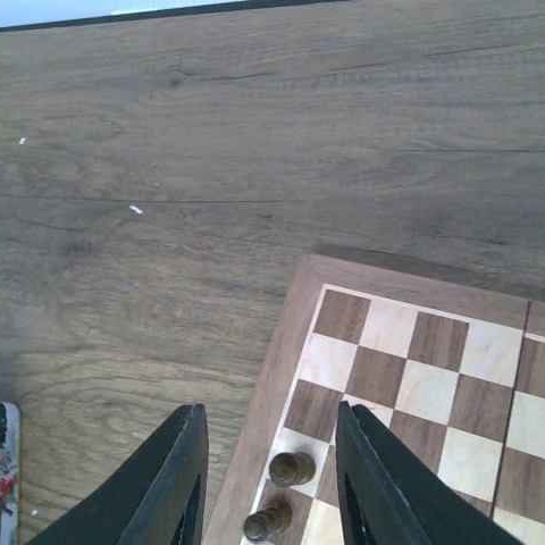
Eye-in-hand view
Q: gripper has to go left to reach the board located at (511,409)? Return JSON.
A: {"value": false}
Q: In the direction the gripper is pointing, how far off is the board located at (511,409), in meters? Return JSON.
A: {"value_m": 0.117}
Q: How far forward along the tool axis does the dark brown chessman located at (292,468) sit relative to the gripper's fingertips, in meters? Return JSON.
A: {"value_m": 0.084}
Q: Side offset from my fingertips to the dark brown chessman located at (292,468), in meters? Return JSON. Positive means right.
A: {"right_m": 0.011}
